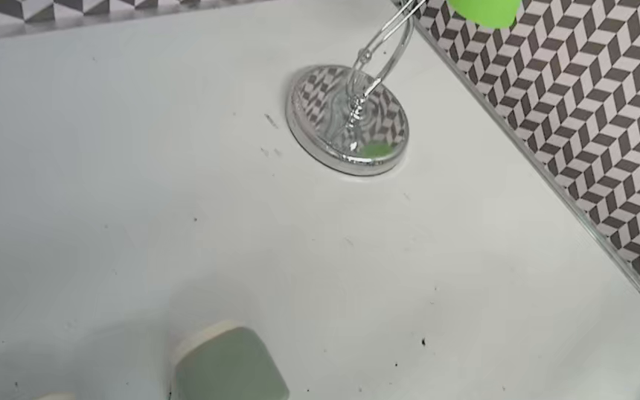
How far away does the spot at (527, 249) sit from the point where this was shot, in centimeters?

61.4

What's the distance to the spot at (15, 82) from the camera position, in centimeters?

54.1

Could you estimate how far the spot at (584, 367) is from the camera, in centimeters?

54.1

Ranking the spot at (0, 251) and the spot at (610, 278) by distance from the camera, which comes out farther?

spot at (610, 278)

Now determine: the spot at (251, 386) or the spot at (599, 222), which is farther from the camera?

spot at (599, 222)

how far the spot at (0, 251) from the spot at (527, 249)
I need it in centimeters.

52.8

